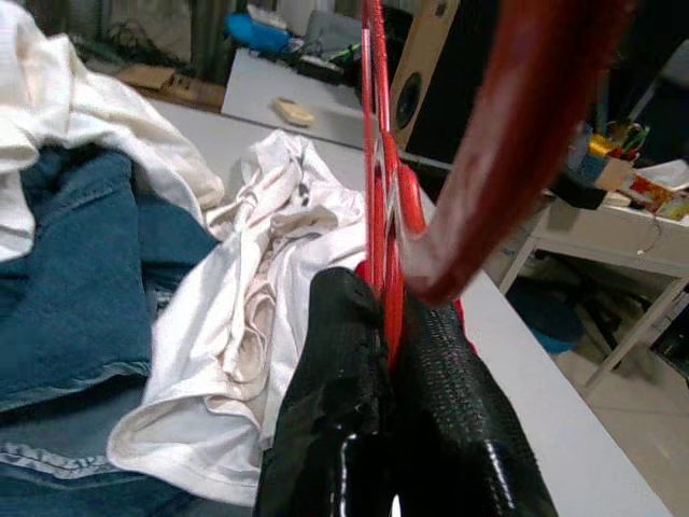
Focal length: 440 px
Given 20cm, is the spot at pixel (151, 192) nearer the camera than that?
Nope.
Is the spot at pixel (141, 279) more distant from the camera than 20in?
Nope.
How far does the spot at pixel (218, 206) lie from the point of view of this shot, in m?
That's 0.435m.
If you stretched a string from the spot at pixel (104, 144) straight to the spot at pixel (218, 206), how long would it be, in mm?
Best guess: 129mm.
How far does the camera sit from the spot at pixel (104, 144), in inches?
The depth is 12.6in.
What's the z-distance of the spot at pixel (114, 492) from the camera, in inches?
7.6in.
